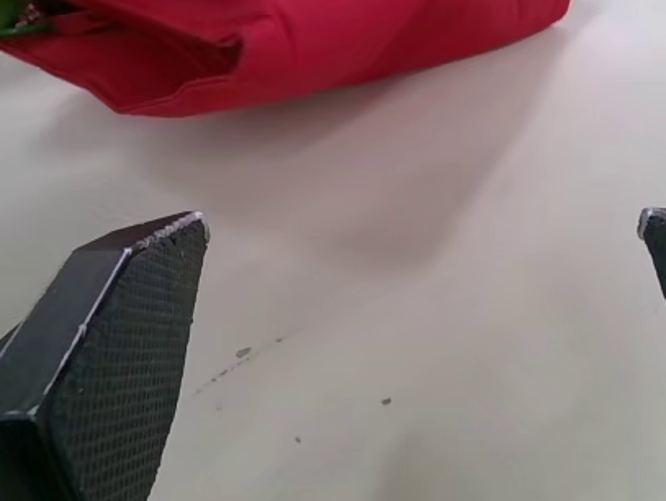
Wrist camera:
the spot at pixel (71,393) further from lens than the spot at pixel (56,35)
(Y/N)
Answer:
N
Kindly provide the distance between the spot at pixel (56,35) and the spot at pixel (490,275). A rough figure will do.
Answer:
around 6in
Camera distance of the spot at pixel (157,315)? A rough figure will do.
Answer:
around 3in
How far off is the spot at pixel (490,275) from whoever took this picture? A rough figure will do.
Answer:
around 6in
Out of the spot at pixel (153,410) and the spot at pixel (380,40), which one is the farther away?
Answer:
the spot at pixel (380,40)
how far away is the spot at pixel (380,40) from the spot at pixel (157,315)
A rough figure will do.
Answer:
around 5in
